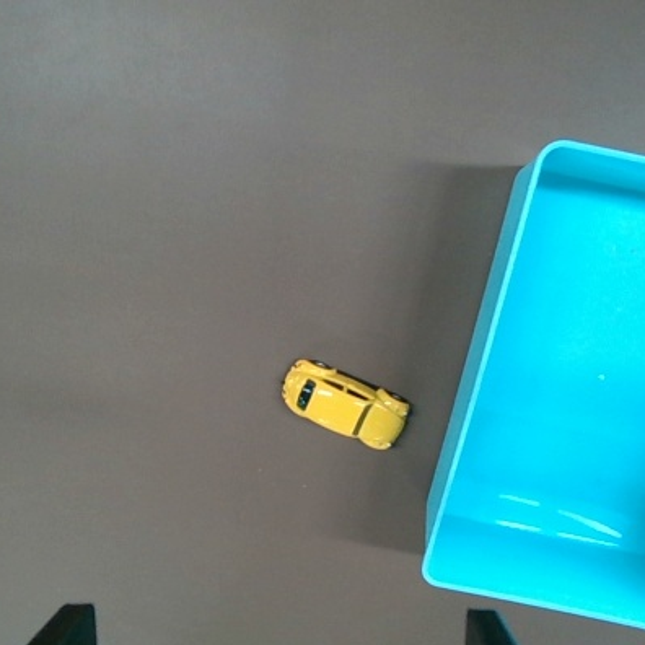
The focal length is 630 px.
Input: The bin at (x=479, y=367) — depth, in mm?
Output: The bin at (x=479, y=367) sits about 419 mm away.
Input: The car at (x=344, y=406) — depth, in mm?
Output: The car at (x=344, y=406) sits about 508 mm away.
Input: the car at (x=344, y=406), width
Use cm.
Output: That'd be about 4.7 cm.
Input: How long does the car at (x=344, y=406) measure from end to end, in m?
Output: 0.107 m.
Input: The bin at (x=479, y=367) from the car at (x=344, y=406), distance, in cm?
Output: I'd say 12.8 cm.
